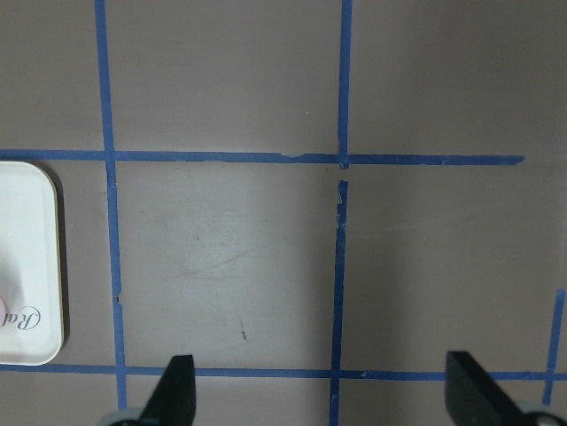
[request] How long would a straight line from the surface at (332, 65) to the surface at (275, 104) be? Report lengths in centimetres. Use a full sentence.
[reply] The distance from the surface at (332, 65) to the surface at (275, 104) is 6.8 centimeters.
[request] How much distance separates the camera from the surface at (275, 104)? Report lengths in centimetres. Use a full sentence.
[reply] The distance from the camera to the surface at (275, 104) comes out to 41.5 centimeters.
[request] The surface at (487, 171) to the surface at (293, 106), how far? Report lengths in centimetres. Use a full sentence.
[reply] Measured point to point, the surface at (487, 171) and the surface at (293, 106) are 21.1 centimeters apart.
[request] From the camera, how far is the surface at (293, 106)? Report lengths in centimetres. Use a full sentence.
[reply] From the viewpoint of this photo, the surface at (293, 106) is 41.5 centimeters away.
[request] the surface at (487, 171) further than 63 centimeters from cam
[reply] no
